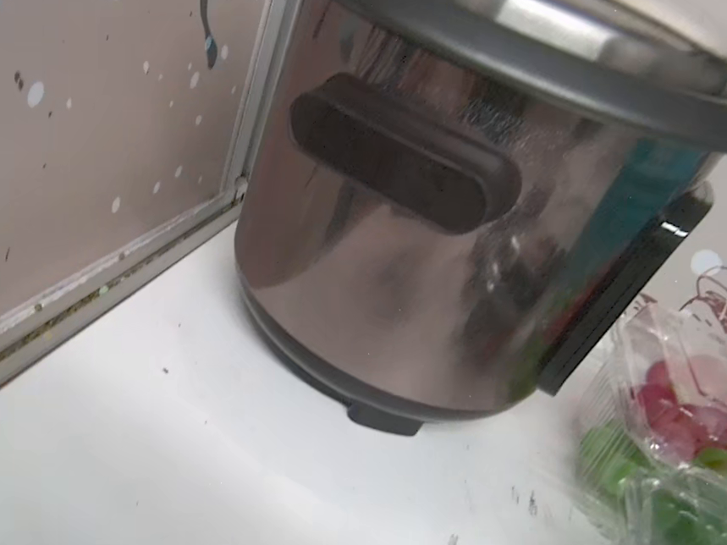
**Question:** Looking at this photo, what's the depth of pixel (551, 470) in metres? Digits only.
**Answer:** 0.332

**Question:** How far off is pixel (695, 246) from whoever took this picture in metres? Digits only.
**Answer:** 0.503

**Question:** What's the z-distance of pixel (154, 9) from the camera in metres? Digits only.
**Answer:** 0.345

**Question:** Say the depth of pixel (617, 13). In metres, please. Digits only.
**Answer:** 0.223

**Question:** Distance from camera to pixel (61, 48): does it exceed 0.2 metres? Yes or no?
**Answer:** Yes

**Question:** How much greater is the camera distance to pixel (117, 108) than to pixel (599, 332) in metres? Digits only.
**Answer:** 0.069

